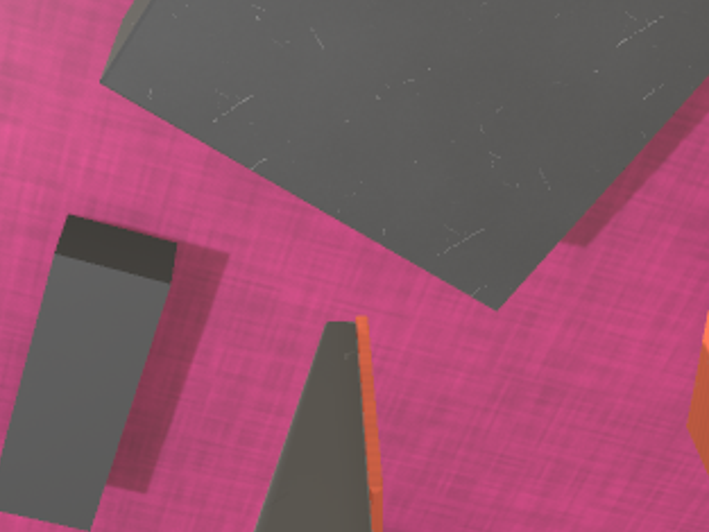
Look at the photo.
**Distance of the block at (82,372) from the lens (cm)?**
26.9 cm

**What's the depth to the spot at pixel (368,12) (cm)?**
20.4 cm

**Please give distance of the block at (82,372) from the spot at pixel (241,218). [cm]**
5.3 cm

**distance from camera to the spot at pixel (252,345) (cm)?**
28.9 cm

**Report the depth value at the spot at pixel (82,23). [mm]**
241 mm

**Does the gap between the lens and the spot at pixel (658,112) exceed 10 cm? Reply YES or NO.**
YES

